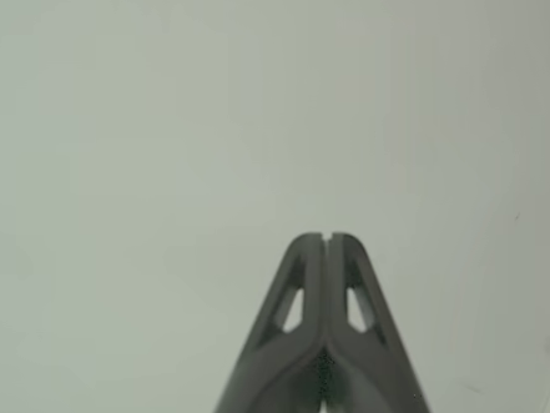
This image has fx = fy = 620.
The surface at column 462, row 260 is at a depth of 74.2 cm.
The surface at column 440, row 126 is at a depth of 65.9 cm.
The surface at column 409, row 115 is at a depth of 65.2 cm.
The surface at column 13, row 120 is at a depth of 66.0 cm.
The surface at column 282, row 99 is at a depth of 64.6 cm.
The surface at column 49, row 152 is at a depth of 67.8 cm.
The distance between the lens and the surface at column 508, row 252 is 73.6 cm.
